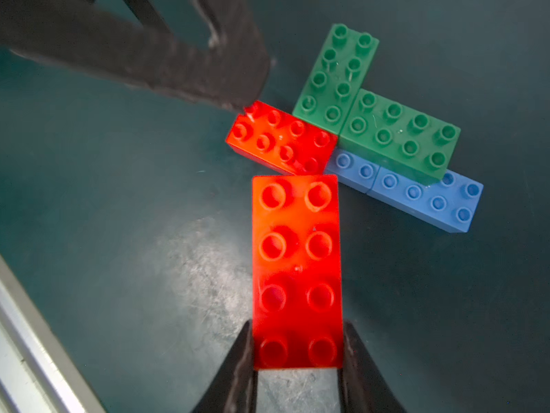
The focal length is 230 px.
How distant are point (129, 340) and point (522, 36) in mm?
381

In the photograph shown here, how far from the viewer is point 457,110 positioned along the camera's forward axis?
0.171m

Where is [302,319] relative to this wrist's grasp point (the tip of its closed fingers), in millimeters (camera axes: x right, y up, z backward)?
(4, 12, 12)

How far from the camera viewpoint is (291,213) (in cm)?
8.8

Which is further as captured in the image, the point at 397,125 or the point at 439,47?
the point at 439,47

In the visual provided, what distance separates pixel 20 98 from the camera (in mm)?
228

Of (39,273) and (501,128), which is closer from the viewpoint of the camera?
(501,128)

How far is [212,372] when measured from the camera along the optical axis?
0.566 feet

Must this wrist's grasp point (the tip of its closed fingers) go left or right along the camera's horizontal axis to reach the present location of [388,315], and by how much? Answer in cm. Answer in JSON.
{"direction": "right", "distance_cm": 7.5}

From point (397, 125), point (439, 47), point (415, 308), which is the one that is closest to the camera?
point (397, 125)

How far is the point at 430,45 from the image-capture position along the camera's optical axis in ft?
0.592

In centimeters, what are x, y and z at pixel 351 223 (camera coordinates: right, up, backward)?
(5.9, -1.2, -17.1)

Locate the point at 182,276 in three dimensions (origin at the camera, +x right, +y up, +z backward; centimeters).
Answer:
(-7.1, -5.0, -18.4)

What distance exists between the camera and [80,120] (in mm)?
216

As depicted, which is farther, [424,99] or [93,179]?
[93,179]

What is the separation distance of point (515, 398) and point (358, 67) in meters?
0.226

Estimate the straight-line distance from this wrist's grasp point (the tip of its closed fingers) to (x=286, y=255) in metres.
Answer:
0.034

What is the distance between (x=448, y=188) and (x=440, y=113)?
6.7 cm

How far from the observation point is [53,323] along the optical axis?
196mm

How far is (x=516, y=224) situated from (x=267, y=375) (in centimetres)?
20.5

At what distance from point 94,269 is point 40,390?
91mm

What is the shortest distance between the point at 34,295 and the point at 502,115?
1.293 feet

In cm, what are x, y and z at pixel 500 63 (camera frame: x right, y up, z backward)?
(18.0, 10.6, -17.1)

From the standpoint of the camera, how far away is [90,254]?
198 mm

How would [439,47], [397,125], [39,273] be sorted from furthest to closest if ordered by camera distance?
1. [39,273]
2. [439,47]
3. [397,125]

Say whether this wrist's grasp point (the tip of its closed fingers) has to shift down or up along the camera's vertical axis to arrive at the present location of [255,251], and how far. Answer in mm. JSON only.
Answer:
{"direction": "up", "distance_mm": 34}

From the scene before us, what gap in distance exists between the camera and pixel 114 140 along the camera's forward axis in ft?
0.682
